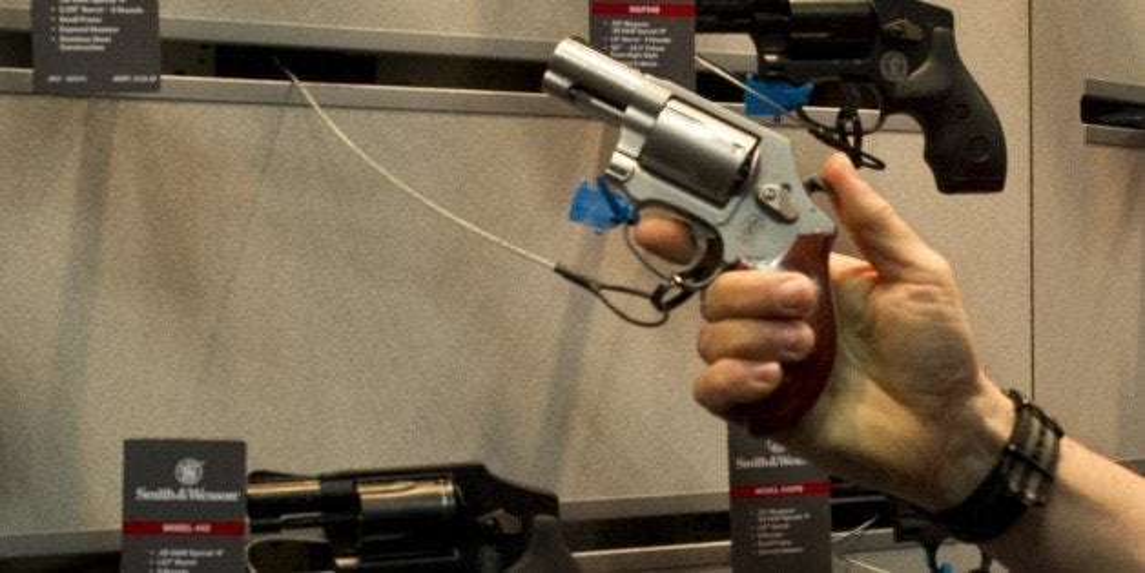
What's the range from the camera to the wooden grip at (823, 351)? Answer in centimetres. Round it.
around 85 centimetres
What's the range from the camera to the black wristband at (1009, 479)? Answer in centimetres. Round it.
around 92 centimetres
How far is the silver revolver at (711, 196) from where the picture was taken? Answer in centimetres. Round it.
around 85 centimetres
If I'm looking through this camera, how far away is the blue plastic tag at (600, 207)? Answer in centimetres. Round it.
around 93 centimetres
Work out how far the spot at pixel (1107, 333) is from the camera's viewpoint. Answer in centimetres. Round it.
around 115 centimetres
